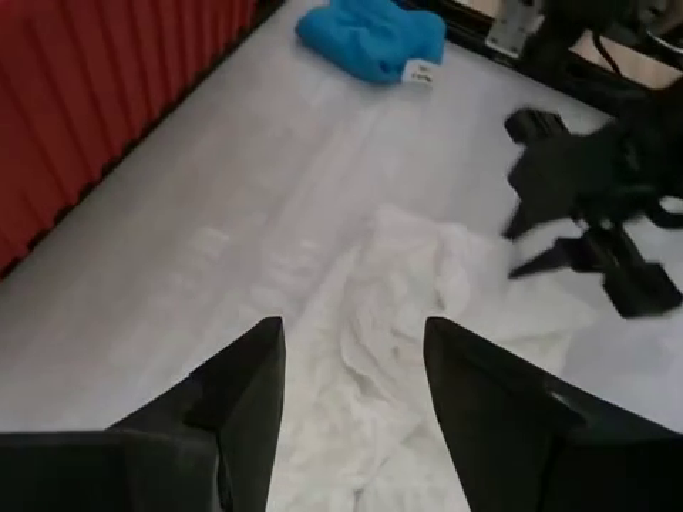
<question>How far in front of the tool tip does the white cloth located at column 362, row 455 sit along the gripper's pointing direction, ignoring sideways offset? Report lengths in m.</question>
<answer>0.198 m.</answer>
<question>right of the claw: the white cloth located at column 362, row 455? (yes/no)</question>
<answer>Yes.</answer>
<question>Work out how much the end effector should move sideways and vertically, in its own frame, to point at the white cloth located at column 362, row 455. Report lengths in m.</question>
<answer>0.030 m right and 0.219 m down.</answer>
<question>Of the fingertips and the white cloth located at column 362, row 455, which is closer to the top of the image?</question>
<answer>The fingertips.</answer>
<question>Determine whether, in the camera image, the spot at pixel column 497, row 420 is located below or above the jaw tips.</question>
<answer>Below.</answer>
